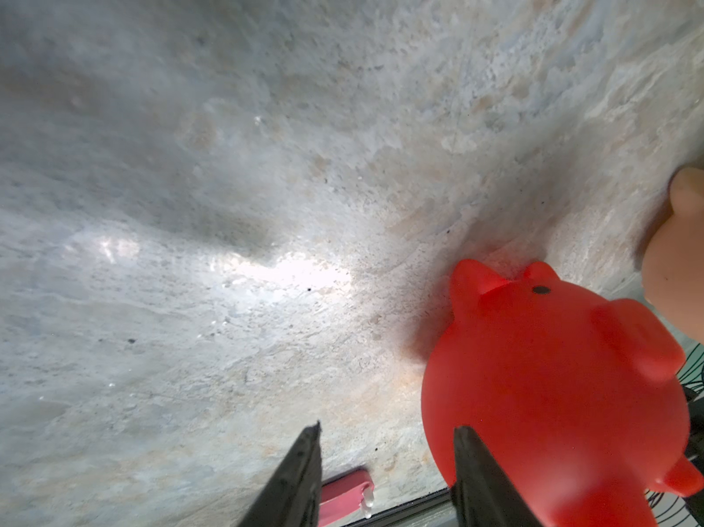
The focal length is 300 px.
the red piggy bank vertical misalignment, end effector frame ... 0.008 m up
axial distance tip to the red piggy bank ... 0.022 m
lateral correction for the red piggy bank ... Right
